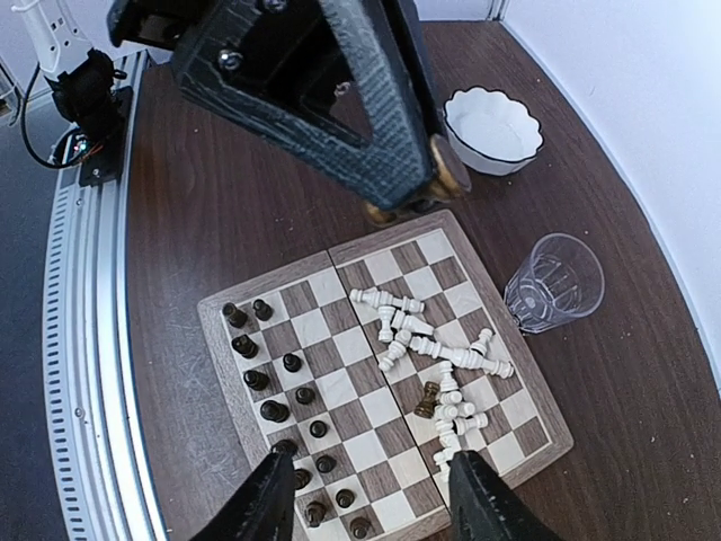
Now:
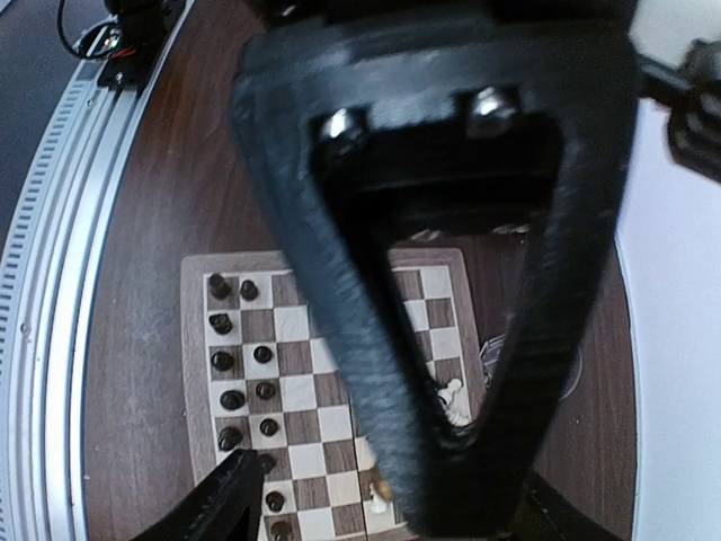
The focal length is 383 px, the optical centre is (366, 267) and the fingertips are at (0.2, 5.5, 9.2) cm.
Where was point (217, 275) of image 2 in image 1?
[229, 304]
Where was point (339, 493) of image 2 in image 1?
[406, 473]
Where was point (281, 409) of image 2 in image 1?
[325, 408]
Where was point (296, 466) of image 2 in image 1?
[356, 458]
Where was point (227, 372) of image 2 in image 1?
[265, 390]
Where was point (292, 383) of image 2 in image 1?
[328, 381]
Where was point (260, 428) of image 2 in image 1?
[311, 432]
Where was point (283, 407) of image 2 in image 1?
[326, 406]
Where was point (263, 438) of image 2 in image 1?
[316, 441]
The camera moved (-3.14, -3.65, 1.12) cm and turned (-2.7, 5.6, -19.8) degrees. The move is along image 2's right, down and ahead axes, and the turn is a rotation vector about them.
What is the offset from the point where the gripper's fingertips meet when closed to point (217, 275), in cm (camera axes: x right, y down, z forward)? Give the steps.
Match in image 1: (229, 304)
Lens distortion: small
With the camera's turn undone = (229, 304) rotated by (2.7, -5.6, 19.8) degrees = (184, 230)
Parallax in y = 230 - 275 = -45 px
Pixels from centre = 230 - 267 = -37 px
Depth = (focal length · move down - pixels from centre · move ahead) / parallax = (383 · (-3.65) - (-37) · 1.12) / (-45) = (-1397.95 - (-41.44)) / (-45) = -1356.51 / (-45) = 30.1 cm
Right of the camera ≈ -12.3 cm
Down from the camera ≈ 0.7 cm
Offset = (right, down, depth) - fingertips = (-12.3, 0.7, 30.1) - (0.2, 5.5, 9.2) = (-12.5, -4.8, 20.9) cm
Is that point where the fingertips would close? no
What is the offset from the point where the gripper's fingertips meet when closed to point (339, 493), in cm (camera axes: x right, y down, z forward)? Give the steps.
Match in image 1: (406, 473)
Lens distortion: too large to triangulate
Depth by eye ≈ 29.5 cm
Right of the camera ≈ -2.3 cm
Down from the camera ≈ 19.7 cm
Offset = (right, down, depth) - fingertips = (-2.3, 19.7, 29.5) - (0.2, 5.5, 9.2) = (-2.5, 14.2, 20.3) cm
Is that point where the fingertips would close? no
